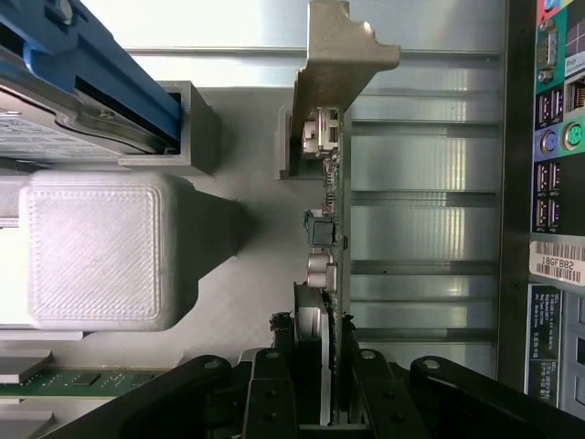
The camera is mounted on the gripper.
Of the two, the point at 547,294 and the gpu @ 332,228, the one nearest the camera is the gpu @ 332,228.
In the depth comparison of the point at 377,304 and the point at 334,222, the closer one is the point at 334,222.
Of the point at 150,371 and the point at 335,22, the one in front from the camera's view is the point at 335,22.
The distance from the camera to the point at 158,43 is 20.4 centimeters.
